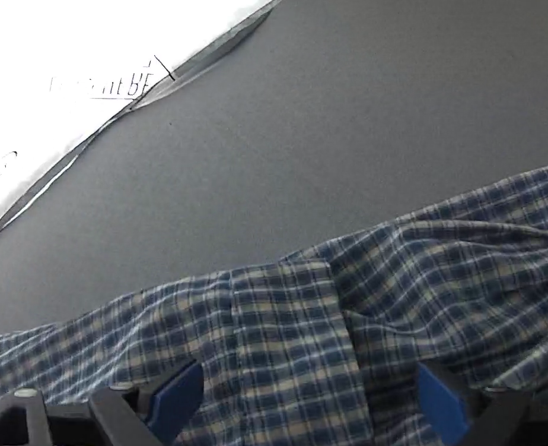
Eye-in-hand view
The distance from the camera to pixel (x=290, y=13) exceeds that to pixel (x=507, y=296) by 244 mm.
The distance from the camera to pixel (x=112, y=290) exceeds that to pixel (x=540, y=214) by 88 mm.
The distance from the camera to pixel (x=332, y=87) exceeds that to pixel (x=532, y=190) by 117 mm.
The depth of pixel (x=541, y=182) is 159 mm.
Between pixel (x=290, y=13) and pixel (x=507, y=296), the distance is 336 mm.
